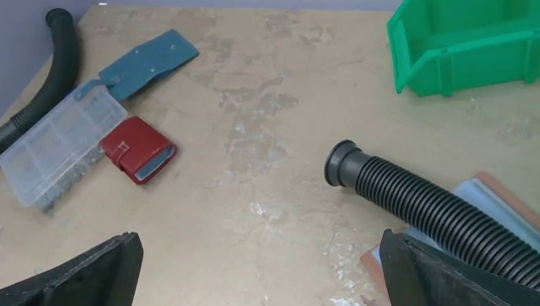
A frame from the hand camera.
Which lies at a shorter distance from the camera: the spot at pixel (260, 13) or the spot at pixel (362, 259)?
spot at pixel (362, 259)

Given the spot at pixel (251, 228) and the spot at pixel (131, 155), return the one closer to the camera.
spot at pixel (251, 228)

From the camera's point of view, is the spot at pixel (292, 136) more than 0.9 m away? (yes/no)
No

